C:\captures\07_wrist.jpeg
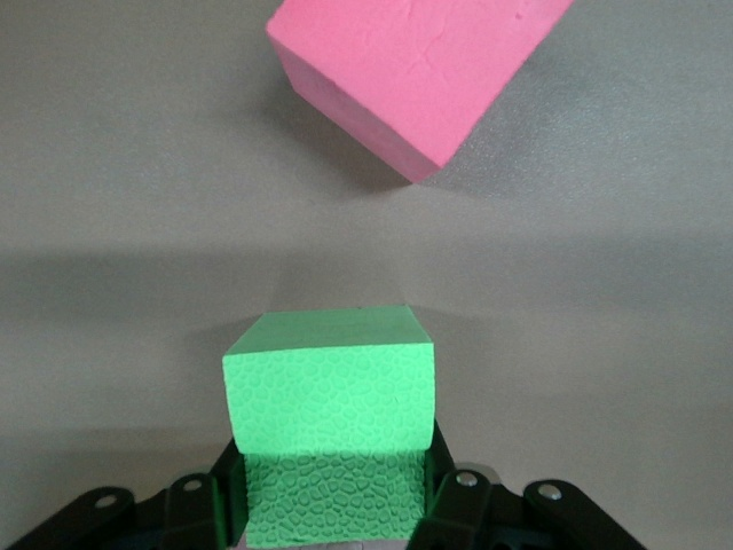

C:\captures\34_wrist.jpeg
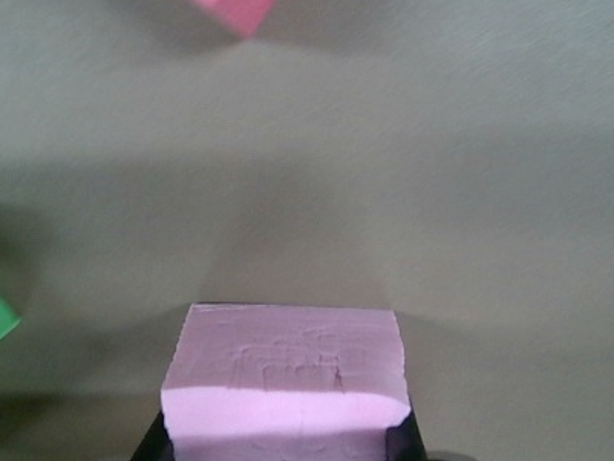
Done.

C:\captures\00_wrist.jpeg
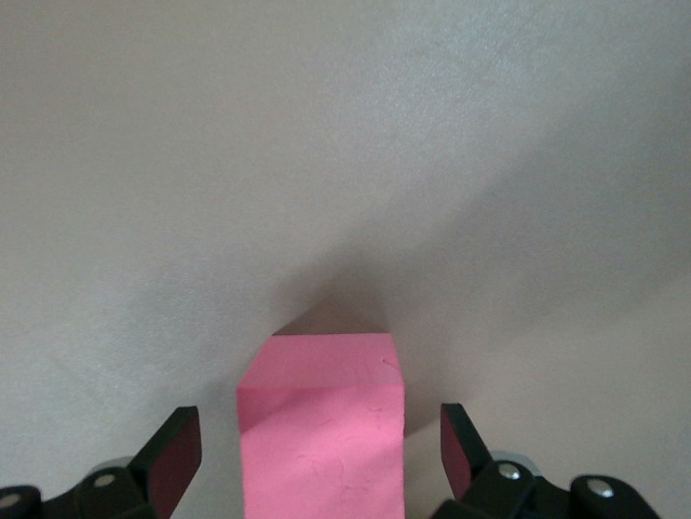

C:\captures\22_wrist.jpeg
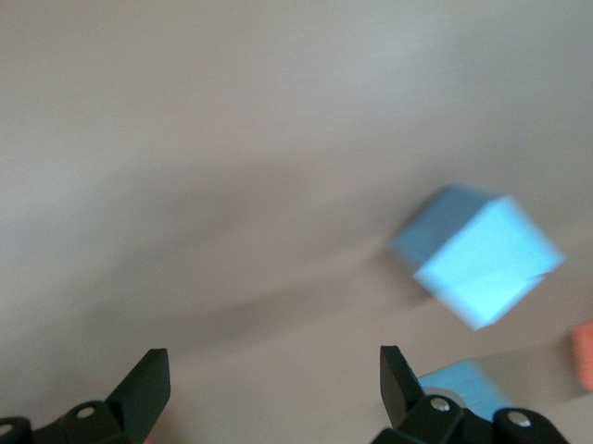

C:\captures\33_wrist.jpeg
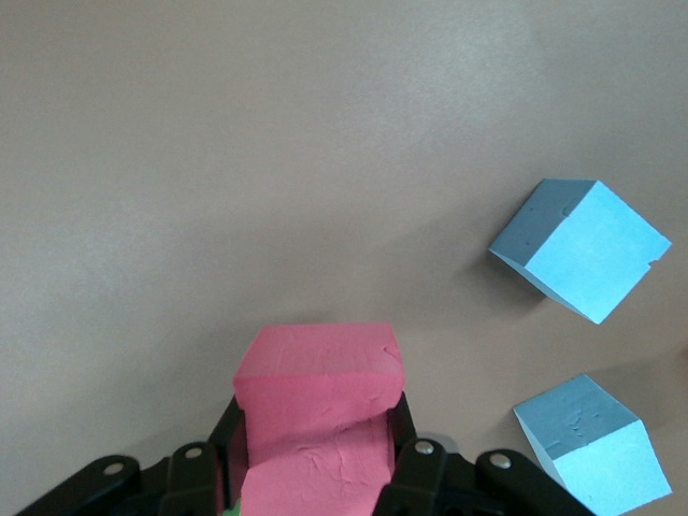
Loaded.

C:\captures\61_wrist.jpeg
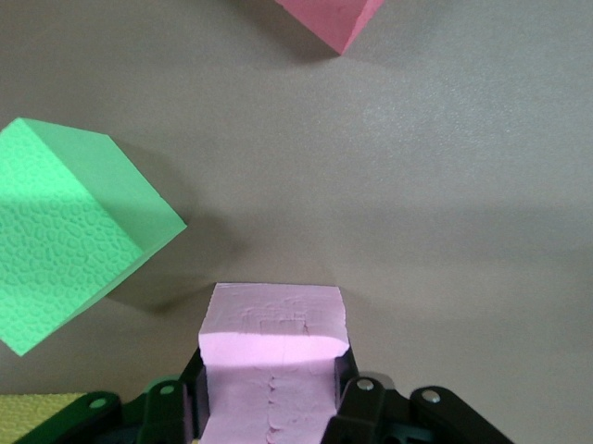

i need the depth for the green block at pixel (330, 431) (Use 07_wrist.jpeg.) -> 5.1 inches
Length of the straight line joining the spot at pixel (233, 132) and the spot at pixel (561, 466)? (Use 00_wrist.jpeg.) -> 9.0 inches
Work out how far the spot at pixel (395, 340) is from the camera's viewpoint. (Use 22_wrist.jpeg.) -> 11.2 inches
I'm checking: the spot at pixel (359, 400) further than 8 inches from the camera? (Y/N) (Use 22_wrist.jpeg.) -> Y
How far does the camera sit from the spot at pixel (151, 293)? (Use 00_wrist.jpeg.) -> 7.9 inches
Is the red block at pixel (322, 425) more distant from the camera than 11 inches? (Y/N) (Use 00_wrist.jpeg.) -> N
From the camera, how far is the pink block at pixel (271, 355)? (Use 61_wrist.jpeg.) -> 5.0 inches
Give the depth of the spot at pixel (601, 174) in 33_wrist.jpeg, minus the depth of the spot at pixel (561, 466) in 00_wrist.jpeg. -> 2.8 inches
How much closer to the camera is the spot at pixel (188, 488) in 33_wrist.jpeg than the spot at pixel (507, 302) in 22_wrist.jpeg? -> 4.9 inches
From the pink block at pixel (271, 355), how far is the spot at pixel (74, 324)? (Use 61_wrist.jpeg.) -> 4.9 inches
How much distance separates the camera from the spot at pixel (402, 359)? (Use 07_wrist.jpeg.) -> 5.0 inches
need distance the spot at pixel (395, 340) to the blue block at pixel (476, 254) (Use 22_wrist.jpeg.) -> 4.4 inches
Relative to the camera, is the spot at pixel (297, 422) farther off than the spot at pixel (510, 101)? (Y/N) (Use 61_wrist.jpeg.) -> N
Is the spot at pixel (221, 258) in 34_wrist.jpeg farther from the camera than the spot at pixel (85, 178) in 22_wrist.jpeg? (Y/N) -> N
